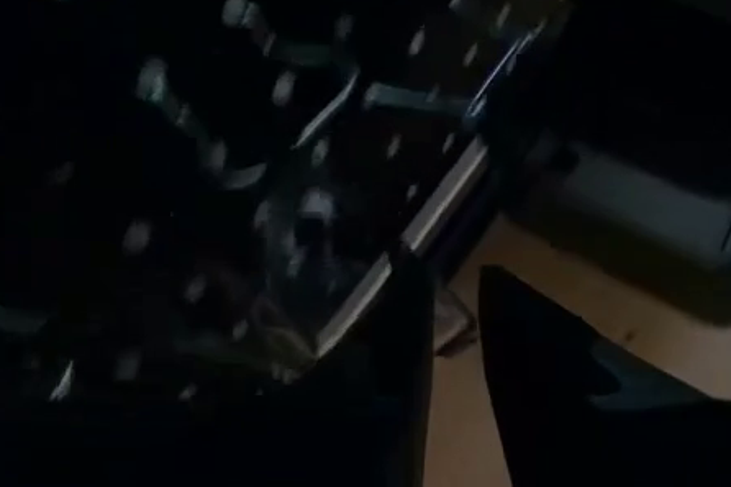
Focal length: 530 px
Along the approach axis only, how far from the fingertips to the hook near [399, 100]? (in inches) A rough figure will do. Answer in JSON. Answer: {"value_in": 5}
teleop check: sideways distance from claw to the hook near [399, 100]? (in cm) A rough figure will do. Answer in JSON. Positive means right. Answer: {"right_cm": -1}
